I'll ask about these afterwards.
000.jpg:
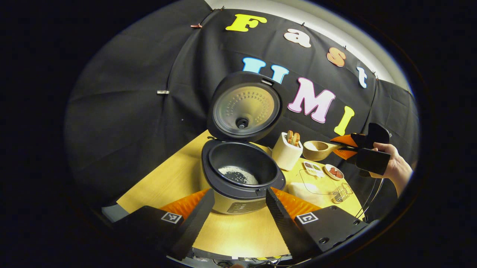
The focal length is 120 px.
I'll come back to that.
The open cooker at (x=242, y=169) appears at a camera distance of 43.7 cm.
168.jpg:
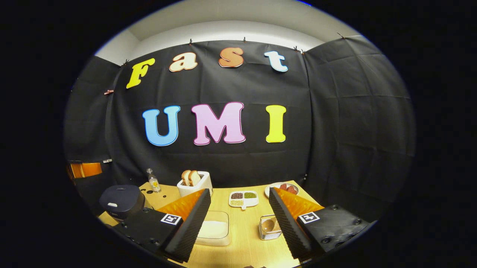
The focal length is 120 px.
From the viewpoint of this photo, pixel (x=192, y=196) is 11.5 cm away.
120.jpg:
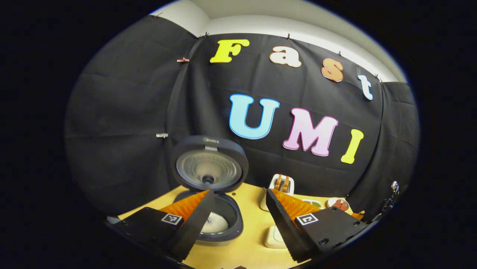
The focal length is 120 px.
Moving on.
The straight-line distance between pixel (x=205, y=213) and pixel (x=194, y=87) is 92.0 cm.
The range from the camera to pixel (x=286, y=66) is 65.0 cm.
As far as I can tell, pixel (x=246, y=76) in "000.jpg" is 25.2 cm from the camera.
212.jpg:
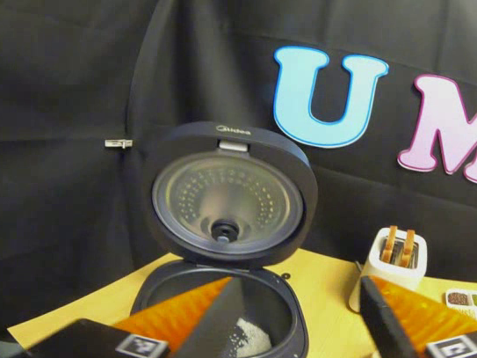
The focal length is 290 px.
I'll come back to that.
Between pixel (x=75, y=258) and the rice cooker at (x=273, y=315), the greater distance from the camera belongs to pixel (x=75, y=258).
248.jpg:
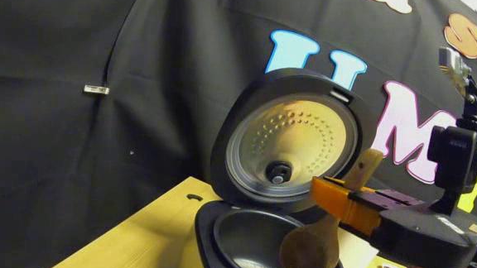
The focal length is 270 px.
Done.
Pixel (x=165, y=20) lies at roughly 84.3 cm from the camera.
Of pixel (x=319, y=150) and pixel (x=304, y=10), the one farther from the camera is pixel (x=304, y=10).
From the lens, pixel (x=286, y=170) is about 41.1 cm away.
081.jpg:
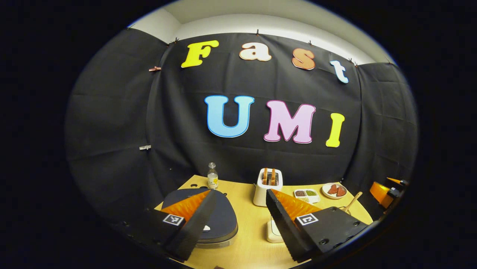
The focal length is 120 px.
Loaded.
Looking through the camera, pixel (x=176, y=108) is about 74.8 cm away.
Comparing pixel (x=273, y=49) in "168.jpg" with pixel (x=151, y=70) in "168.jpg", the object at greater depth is pixel (x=273, y=49) in "168.jpg".
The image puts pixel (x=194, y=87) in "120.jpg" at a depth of 79.2 cm.
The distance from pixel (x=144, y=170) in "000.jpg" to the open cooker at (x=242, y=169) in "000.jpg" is 81.9 cm.
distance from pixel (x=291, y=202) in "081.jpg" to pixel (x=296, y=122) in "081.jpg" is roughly 71.4 cm
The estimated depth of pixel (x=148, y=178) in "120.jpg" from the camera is 70.3 cm.
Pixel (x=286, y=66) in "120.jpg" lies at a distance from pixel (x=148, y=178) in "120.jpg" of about 142.2 cm.
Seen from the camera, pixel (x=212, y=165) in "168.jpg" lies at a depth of 77.6 cm.
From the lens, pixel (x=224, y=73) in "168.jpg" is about 75.2 cm away.
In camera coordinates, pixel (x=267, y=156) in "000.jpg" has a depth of 38.8 cm.
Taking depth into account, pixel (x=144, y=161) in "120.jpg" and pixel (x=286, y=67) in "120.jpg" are 128.8 cm apart.
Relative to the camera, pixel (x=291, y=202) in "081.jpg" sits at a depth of 9.3 cm.
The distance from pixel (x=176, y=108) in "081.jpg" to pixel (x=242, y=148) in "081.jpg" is 57.2 cm.
